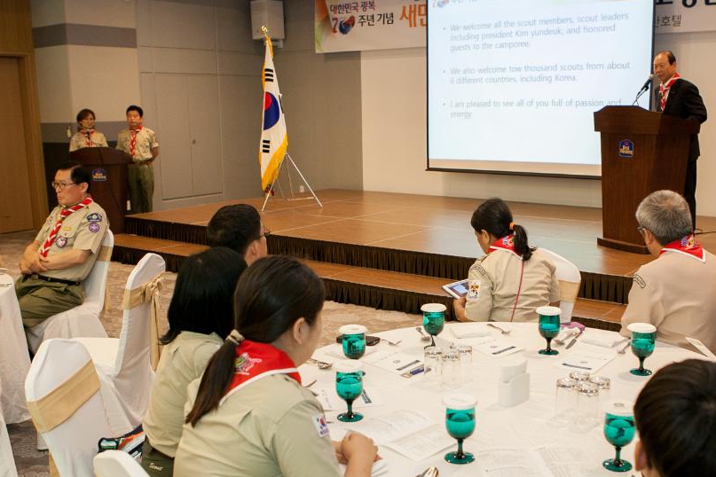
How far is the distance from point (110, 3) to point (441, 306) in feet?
26.2

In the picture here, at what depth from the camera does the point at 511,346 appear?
2.41 m

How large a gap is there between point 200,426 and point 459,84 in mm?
7335

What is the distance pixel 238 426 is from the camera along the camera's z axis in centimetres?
144

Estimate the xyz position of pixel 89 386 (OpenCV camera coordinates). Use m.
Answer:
(-0.72, 0.40, 2.03)

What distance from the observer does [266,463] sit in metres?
1.44

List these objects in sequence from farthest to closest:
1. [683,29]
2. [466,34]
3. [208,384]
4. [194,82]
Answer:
[194,82]
[466,34]
[683,29]
[208,384]

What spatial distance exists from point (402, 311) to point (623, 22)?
380 centimetres

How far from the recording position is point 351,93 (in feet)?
32.2

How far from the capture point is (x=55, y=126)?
9.01 m

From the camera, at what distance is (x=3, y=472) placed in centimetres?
289

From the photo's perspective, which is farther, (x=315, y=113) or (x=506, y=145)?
(x=315, y=113)

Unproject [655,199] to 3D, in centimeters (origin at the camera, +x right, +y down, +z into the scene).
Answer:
(107, -14, 258)

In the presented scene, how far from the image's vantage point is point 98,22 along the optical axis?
352 inches

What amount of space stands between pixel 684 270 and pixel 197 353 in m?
1.62

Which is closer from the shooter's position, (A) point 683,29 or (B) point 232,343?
(B) point 232,343

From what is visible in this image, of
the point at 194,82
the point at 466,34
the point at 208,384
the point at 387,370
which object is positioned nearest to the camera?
the point at 208,384

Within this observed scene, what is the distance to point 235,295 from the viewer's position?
5.30ft

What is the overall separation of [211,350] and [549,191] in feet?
22.2

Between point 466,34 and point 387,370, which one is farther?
point 466,34

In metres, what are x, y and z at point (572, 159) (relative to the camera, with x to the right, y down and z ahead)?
(2.26, -0.84, 7.63)

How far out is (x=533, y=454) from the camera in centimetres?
166

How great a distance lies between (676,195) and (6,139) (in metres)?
8.45
